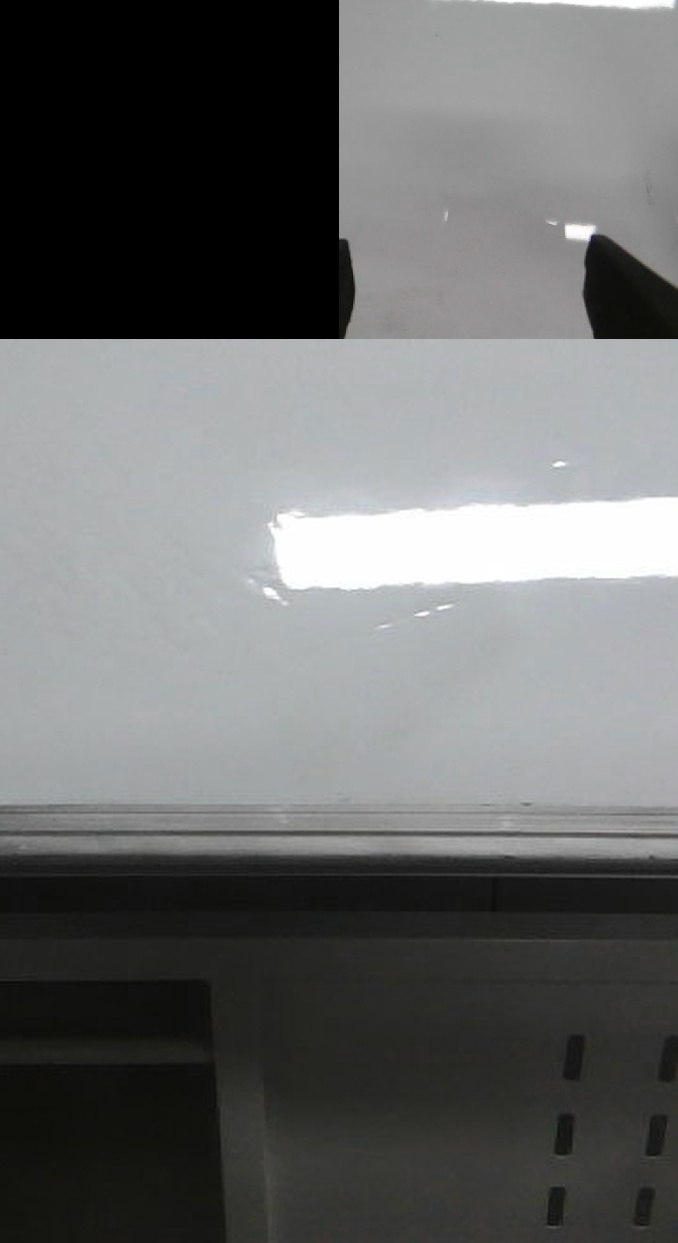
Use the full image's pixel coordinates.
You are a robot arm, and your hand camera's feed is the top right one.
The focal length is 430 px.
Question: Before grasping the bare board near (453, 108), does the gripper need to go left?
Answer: yes

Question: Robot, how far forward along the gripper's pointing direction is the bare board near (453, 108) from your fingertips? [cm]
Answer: 18.2

